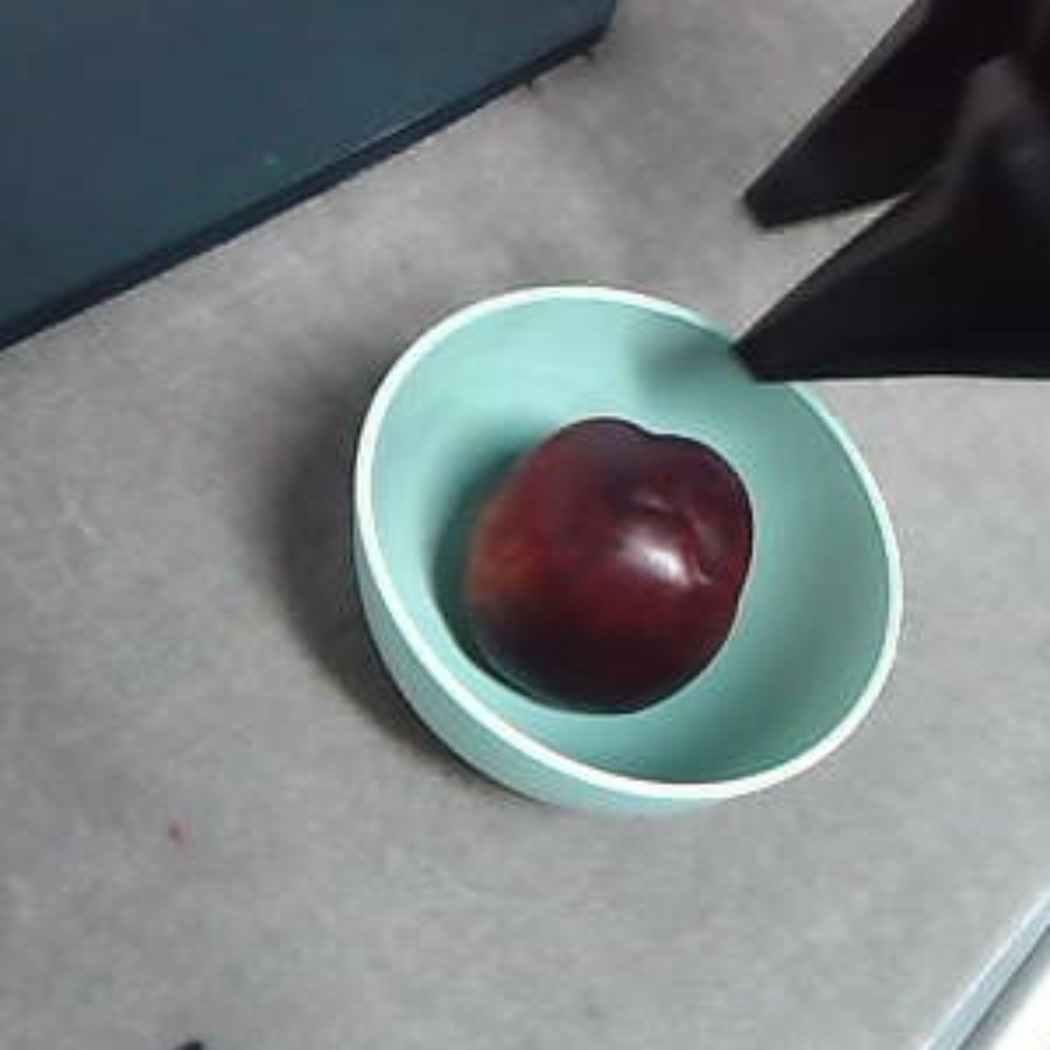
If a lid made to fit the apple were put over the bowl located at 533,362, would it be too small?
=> yes
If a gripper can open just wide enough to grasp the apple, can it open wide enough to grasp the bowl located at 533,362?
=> no
